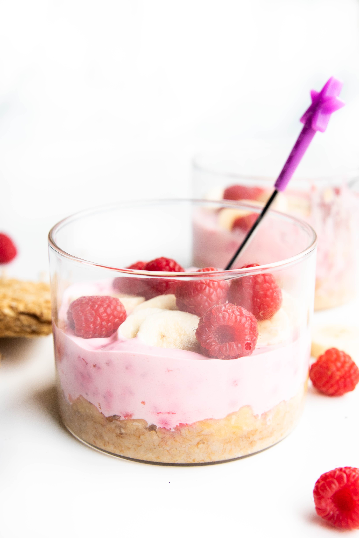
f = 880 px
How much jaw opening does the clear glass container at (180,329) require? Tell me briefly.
It's about 9.5 cm across.
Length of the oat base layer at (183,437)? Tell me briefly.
7.6 cm.
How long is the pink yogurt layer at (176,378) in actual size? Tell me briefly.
That's around 8.2 cm.
